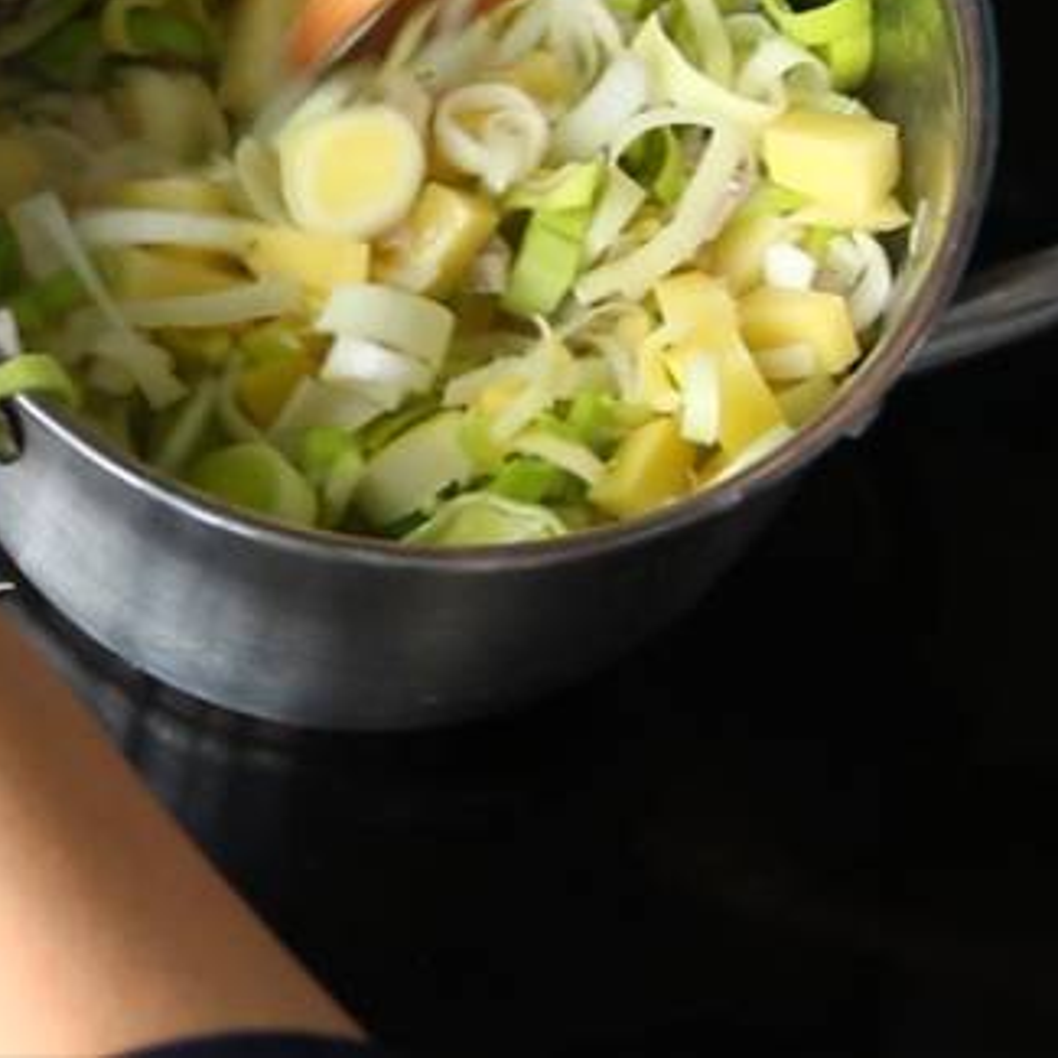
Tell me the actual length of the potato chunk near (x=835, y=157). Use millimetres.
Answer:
about 26 millimetres
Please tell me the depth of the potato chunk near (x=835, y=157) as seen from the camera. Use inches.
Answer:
about 27.2 inches
